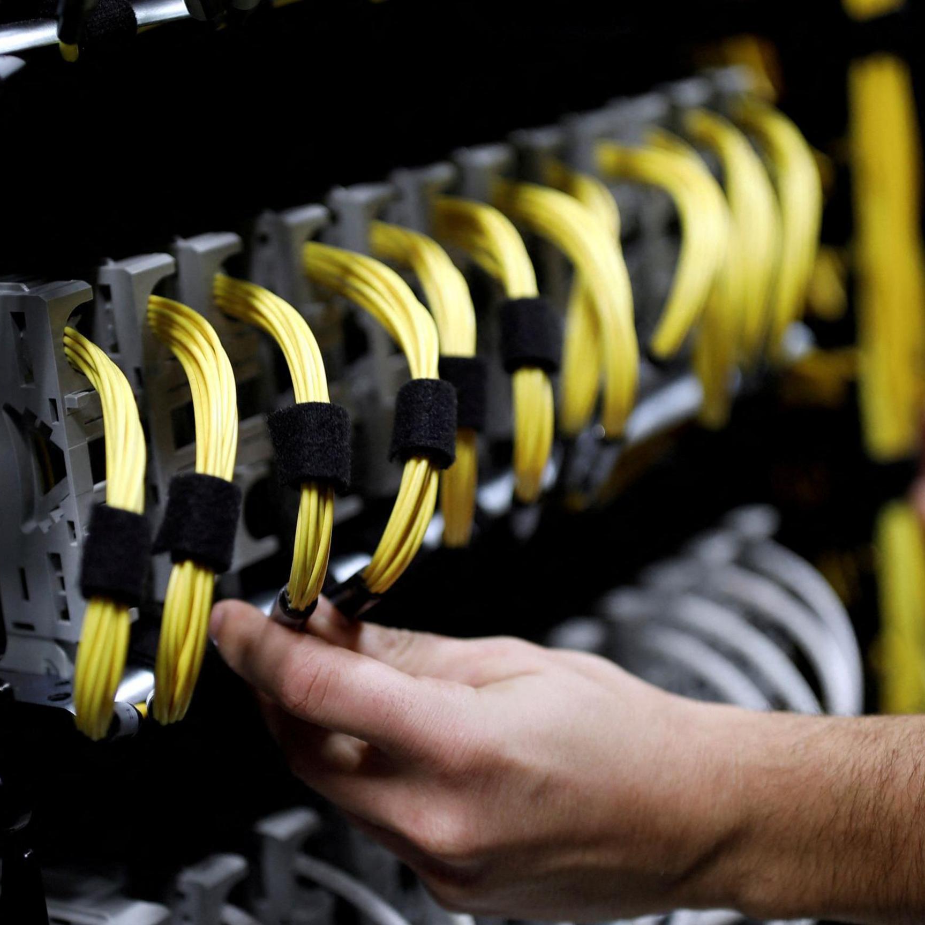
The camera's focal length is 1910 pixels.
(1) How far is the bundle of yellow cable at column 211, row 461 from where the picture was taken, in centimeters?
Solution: It's 47.4 centimetres away.
